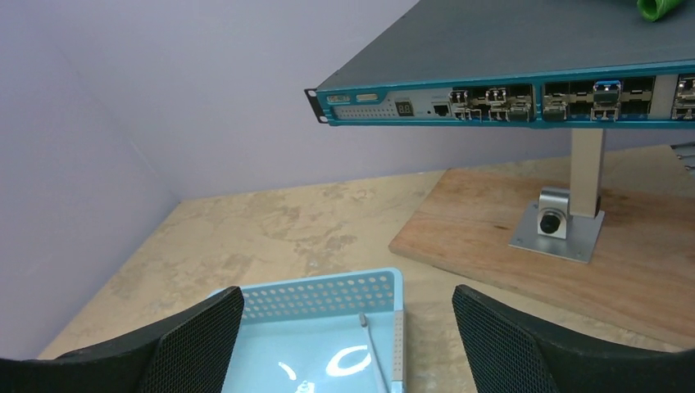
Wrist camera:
farther from lens, pixel (x=652, y=127) or pixel (x=57, y=57) = pixel (x=57, y=57)
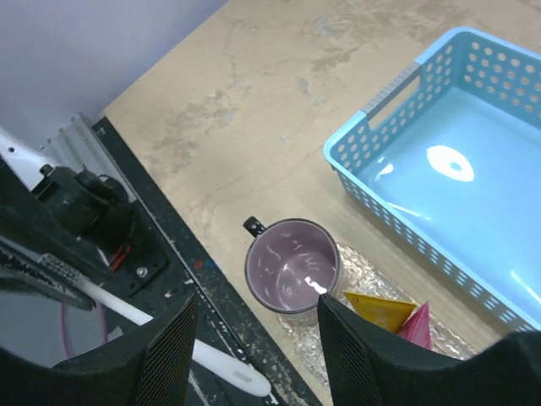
farther from lens, pixel (x=298, y=114) or pixel (x=262, y=32) = pixel (x=262, y=32)
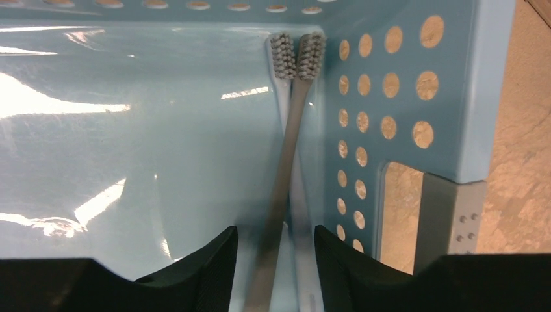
farther from lens, pixel (x=498, y=228) or pixel (x=127, y=21) = pixel (x=498, y=228)
